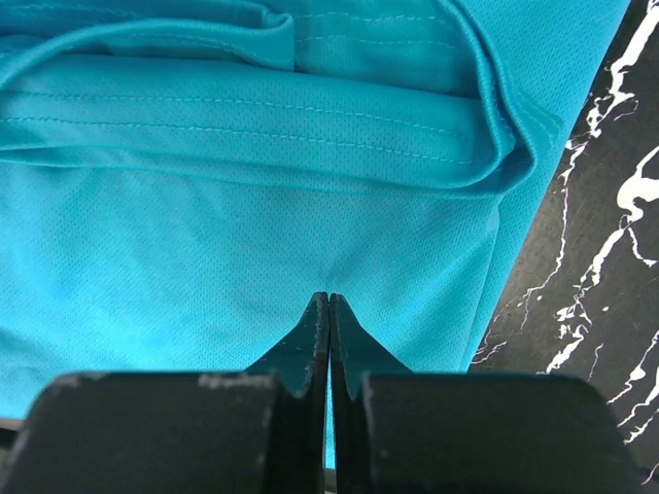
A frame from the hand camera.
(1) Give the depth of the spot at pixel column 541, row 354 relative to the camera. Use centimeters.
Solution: Depth: 18.8 cm.
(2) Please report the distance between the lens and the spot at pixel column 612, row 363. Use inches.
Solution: 7.5 in.
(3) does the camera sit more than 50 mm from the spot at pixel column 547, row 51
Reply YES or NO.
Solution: YES
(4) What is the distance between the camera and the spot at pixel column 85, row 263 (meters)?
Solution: That's 0.158 m.
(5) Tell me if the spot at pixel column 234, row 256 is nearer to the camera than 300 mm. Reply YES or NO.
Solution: YES
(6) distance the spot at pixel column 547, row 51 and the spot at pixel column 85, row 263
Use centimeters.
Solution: I'd say 18.6 cm.
